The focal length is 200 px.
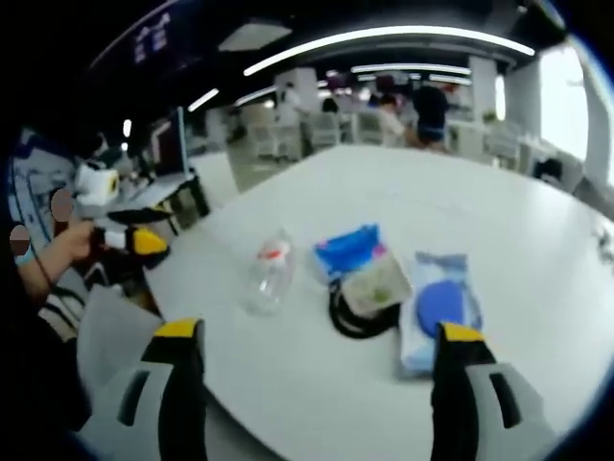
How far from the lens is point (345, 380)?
0.196 m

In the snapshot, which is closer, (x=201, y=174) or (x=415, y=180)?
(x=415, y=180)

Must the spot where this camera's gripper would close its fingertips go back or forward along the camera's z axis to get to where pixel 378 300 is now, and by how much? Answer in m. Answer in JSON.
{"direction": "forward", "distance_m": 0.103}

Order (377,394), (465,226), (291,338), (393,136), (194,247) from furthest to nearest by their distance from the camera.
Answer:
1. (393,136)
2. (194,247)
3. (465,226)
4. (291,338)
5. (377,394)

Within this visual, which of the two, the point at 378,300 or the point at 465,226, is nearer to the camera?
the point at 378,300

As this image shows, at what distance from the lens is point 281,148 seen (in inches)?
113.55

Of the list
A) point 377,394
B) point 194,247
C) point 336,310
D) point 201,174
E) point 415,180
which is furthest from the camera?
point 201,174

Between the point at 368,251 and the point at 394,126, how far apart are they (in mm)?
2324

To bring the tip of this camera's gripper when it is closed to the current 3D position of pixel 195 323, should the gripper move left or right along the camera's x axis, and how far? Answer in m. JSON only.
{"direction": "left", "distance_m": 0.075}

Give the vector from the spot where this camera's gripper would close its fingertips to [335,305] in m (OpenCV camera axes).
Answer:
(0.017, 0.049, 0.157)

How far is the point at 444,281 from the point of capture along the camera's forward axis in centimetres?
26.7

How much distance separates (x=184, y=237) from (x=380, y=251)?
55.1 centimetres

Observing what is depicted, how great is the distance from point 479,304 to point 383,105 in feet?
8.188

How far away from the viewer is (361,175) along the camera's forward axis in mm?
688

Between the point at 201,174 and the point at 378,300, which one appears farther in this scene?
the point at 201,174

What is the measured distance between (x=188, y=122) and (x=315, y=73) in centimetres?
350.4

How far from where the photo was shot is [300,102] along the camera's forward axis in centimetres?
290.2

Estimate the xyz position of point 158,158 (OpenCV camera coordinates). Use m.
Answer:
(-0.643, -0.308, 0.610)

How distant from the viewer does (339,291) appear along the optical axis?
1.000 feet

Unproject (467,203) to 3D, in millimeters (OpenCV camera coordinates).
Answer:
(427, -87, 453)

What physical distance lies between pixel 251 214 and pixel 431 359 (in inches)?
21.59

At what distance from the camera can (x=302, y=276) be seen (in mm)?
351

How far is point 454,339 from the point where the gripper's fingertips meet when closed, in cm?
7.9

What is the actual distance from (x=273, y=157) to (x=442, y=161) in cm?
280.1

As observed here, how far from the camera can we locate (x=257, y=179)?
9.862 ft

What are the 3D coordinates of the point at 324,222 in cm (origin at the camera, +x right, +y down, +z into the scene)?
(2.1, -2.8, 47.7)

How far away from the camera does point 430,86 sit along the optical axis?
1.667 m
